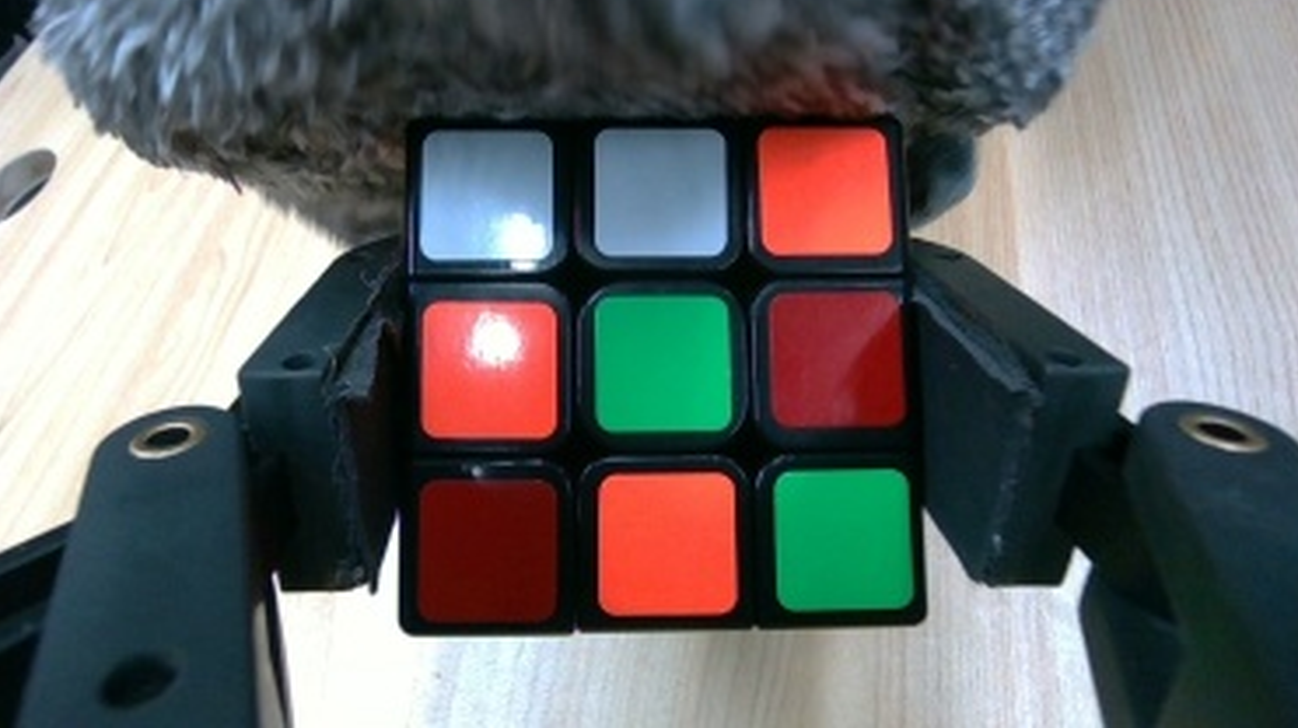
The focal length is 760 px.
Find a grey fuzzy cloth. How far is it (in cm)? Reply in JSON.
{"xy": [271, 19], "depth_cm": 8.2}
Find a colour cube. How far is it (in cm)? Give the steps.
Location: (662, 439)
Endpoints: (656, 125), (661, 629)
Apparent size = sqrt((661 - 656)^2 + (629 - 125)^2) = 504 px
Real size ≈ 5.7 cm
Distance from the camera = focal length * real size / apparent size = 760 * 5.7 / 504 = 8.6 cm
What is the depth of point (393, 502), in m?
0.09
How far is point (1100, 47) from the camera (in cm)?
22.5
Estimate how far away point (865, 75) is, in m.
0.09
